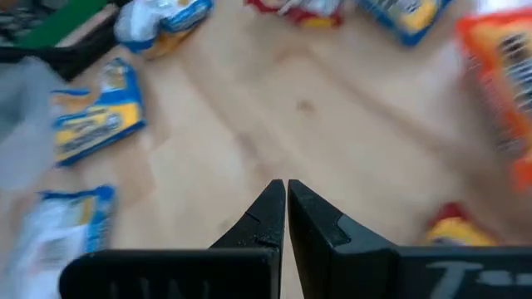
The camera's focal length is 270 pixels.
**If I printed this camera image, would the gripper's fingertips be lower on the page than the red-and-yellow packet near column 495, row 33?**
Yes.

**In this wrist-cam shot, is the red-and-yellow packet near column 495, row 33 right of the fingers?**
yes

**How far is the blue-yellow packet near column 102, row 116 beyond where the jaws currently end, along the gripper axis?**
Around 22 centimeters forward.

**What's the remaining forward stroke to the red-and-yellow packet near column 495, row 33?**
Around 10 centimeters forward.

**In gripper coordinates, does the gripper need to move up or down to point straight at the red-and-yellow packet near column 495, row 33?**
Shift up.

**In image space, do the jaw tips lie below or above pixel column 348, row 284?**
In the 2D image, the jaw tips are above pixel column 348, row 284.

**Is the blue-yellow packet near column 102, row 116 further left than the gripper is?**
yes

